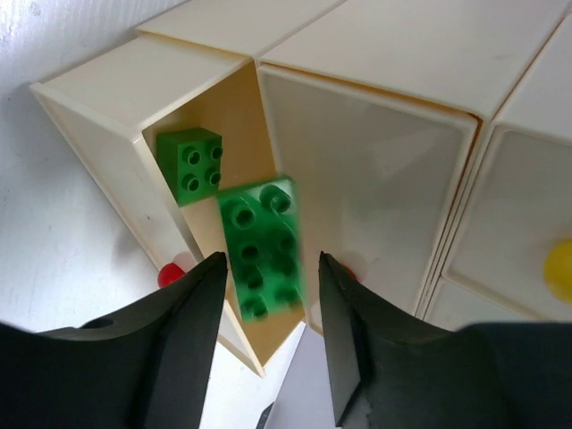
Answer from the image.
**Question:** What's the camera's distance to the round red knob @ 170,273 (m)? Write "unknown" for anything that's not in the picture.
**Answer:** 0.194m, roughly.

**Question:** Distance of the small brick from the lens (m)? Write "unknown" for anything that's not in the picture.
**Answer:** Its depth is about 0.193m.

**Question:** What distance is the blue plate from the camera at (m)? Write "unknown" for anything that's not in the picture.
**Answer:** unknown

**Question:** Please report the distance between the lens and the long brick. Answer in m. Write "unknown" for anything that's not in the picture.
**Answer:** 0.138m, roughly.

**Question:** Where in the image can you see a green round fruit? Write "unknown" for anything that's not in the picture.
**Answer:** unknown

